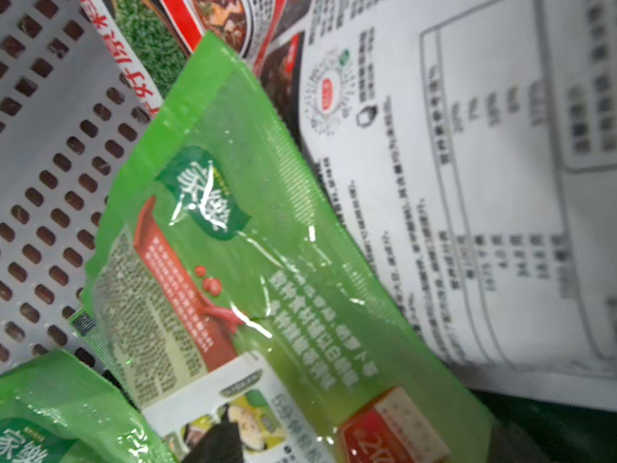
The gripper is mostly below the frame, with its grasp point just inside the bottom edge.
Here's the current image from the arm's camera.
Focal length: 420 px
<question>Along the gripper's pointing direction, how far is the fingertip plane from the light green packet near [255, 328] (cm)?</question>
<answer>2 cm along the approach axis.</answer>
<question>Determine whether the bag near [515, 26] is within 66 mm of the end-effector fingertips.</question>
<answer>no</answer>
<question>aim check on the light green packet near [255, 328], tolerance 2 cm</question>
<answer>no</answer>
